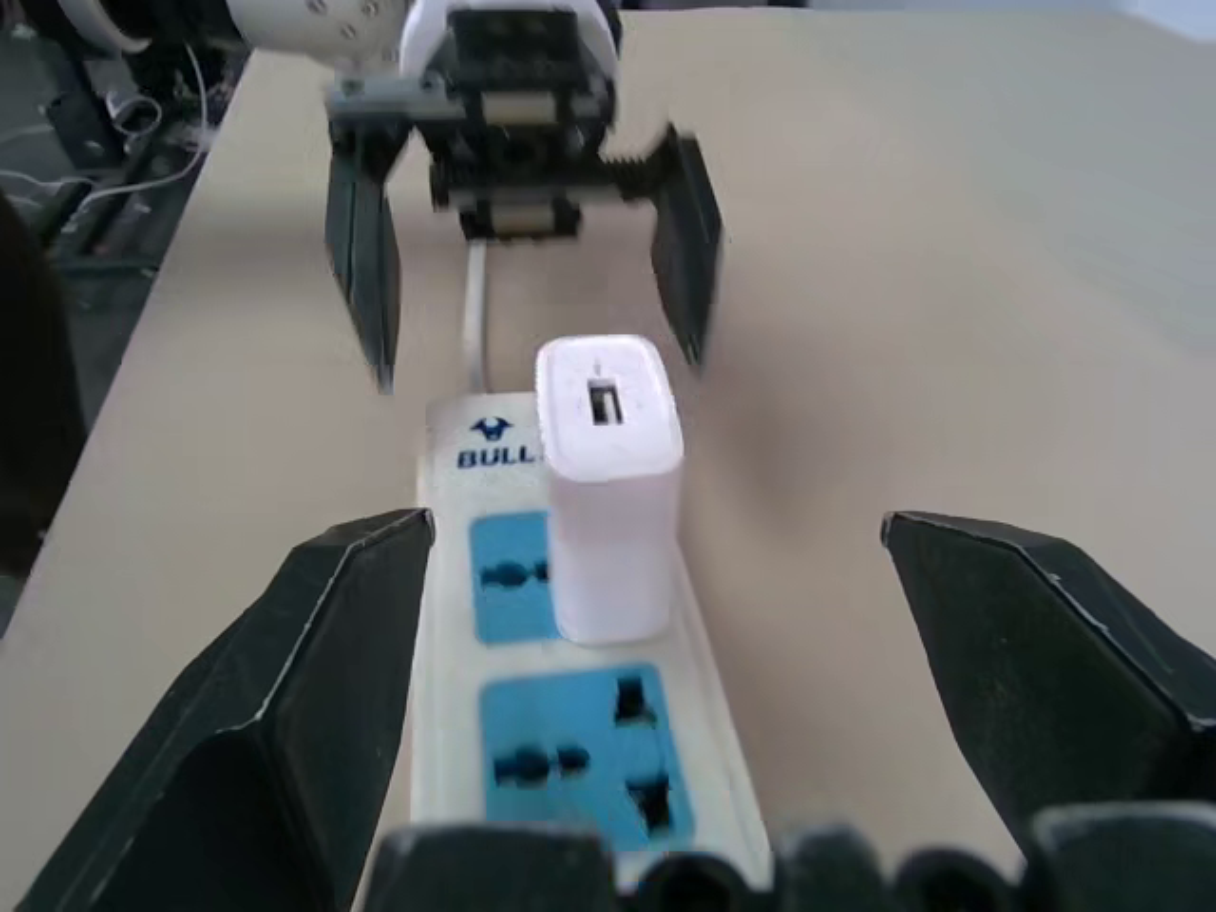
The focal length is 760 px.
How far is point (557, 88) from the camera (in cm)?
19.6
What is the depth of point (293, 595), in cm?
7.0
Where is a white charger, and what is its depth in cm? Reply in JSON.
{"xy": [605, 403], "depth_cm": 14.6}
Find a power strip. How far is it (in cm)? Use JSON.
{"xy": [538, 730], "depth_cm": 14.8}
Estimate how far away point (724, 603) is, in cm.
19.0
